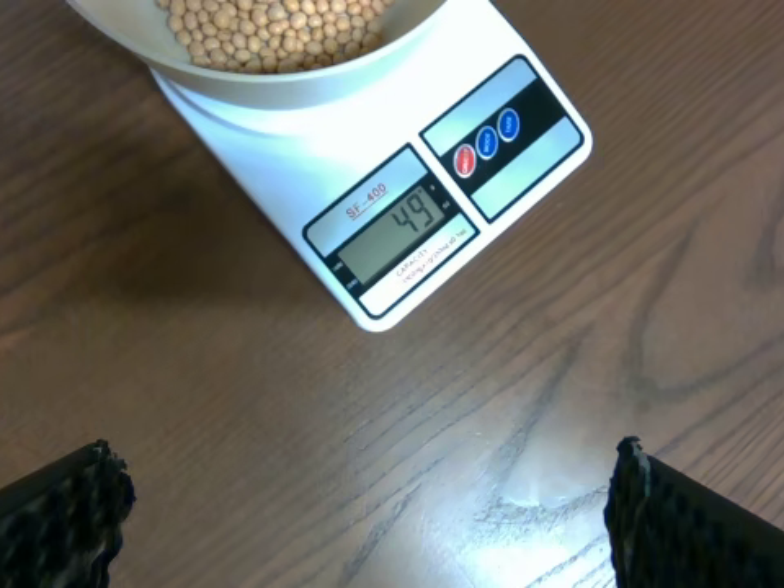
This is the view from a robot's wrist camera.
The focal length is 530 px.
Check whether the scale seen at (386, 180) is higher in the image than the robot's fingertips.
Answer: Yes.
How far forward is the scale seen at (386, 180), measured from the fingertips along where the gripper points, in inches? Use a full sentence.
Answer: The forward distance from the fingertips along the gripper's pointing direction to the scale seen at (386, 180) is 7 in.
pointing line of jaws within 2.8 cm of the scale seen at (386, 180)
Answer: yes
